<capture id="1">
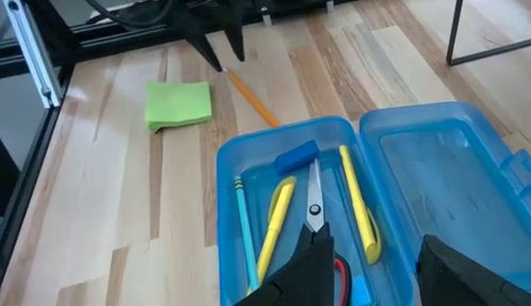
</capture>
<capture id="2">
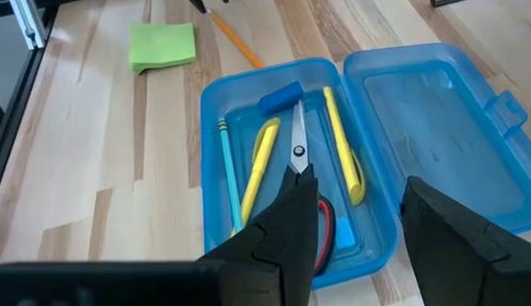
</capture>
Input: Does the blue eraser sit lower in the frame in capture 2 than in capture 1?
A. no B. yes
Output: A.
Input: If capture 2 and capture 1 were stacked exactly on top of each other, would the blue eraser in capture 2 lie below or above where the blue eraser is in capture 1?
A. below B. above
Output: B.
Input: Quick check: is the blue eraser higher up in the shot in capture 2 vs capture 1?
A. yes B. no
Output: A.
